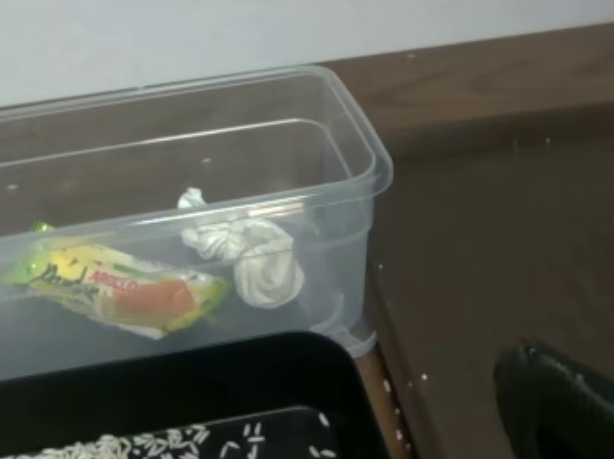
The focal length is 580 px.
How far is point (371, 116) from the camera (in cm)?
50.7
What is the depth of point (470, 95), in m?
0.517
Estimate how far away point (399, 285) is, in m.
0.330
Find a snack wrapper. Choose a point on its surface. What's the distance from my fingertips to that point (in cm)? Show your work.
Where the fingertips would meet: at (225, 373), depth ≈ 9.5 cm
Snack wrapper: at (146, 297), depth ≈ 26.4 cm
Forward = object depth - fingertip depth = 26.4 - 9.5 = 16.9 cm
Right of the fingertips ≈ -3.8 cm
Down from the fingertips ≈ 2.5 cm
Total distance = √(forward² + right² + down²) = √(16.9² + (-3.8)² + 2.5²) = 17.5 cm
